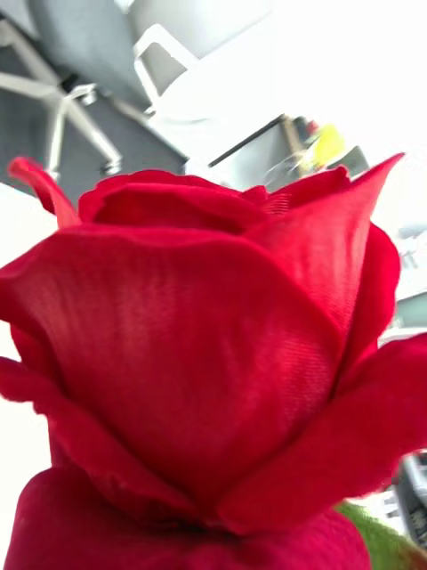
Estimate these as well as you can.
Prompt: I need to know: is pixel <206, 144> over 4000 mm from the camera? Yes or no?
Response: no

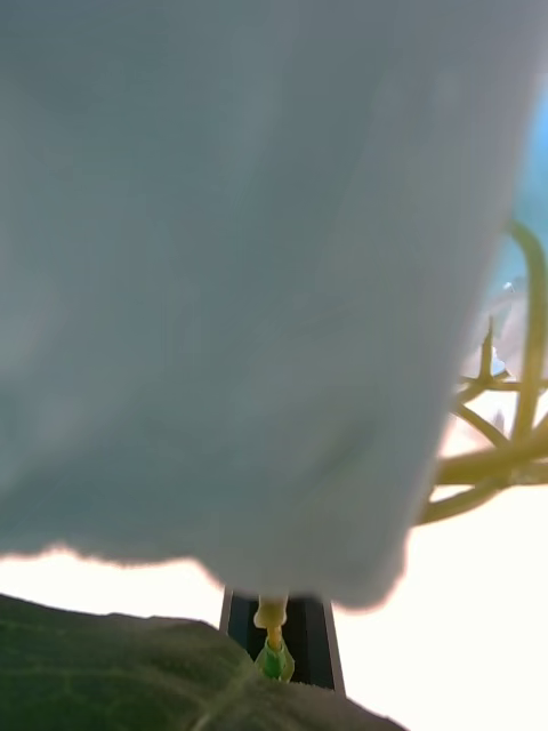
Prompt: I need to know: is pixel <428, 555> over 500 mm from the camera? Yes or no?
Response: no

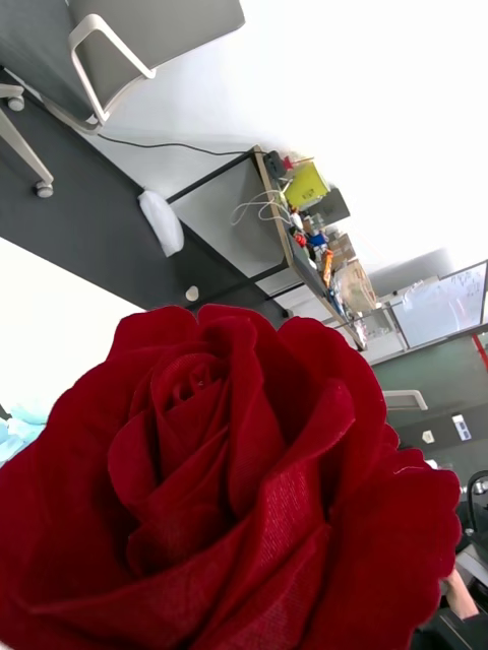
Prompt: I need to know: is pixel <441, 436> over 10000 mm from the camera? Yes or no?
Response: no

